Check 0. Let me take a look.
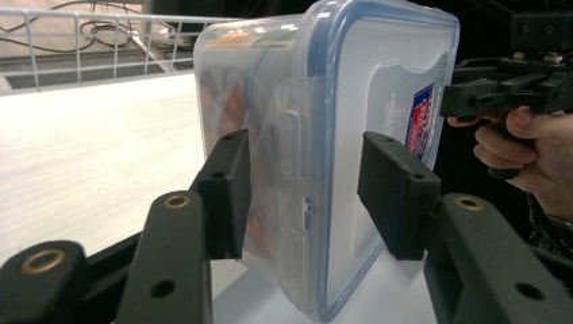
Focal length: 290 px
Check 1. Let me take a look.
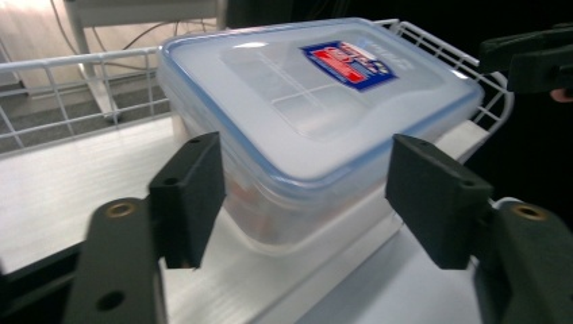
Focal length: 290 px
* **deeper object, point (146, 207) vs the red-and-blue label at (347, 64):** red-and-blue label at (347, 64)
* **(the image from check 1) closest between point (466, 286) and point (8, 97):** point (466, 286)
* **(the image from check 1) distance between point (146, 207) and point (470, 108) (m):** 0.208
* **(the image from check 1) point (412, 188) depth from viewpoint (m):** 0.095
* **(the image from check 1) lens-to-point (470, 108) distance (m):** 0.198
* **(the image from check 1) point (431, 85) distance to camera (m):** 0.193
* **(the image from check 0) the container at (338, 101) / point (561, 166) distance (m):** 0.261
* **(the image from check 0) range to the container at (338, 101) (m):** 0.110
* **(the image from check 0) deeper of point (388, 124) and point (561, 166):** point (561, 166)
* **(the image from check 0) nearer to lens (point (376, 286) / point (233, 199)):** point (233, 199)
